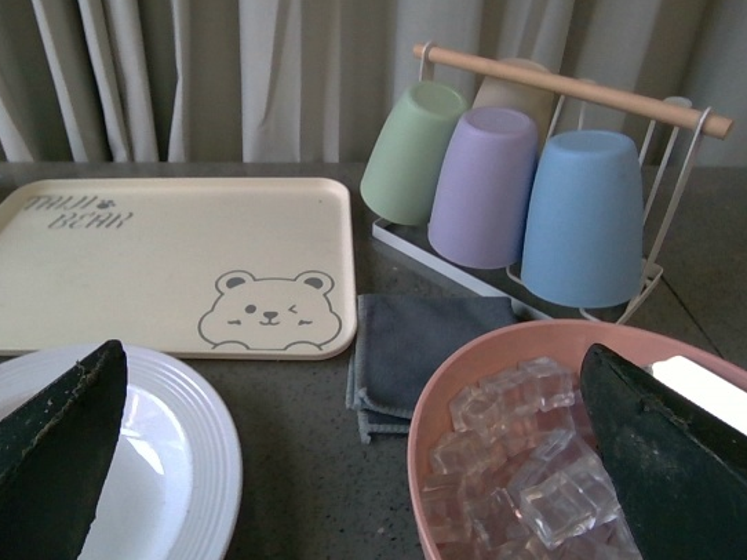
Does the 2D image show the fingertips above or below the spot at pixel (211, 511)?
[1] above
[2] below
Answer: [1] above
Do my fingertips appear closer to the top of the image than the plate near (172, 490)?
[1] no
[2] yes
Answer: [2] yes
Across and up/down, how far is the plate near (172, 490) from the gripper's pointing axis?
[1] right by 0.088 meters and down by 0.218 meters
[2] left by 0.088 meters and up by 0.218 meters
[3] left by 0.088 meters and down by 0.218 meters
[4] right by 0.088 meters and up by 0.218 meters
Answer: [3] left by 0.088 meters and down by 0.218 meters
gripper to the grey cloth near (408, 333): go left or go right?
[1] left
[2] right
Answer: [2] right
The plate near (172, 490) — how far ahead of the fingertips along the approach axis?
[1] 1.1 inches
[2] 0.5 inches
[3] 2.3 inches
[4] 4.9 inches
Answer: [4] 4.9 inches
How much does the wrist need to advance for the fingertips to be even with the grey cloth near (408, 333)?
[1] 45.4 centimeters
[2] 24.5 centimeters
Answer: [2] 24.5 centimeters
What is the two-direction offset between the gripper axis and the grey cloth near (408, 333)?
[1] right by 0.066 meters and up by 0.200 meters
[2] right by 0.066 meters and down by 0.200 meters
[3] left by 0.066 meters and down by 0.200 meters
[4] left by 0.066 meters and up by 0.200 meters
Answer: [2] right by 0.066 meters and down by 0.200 meters
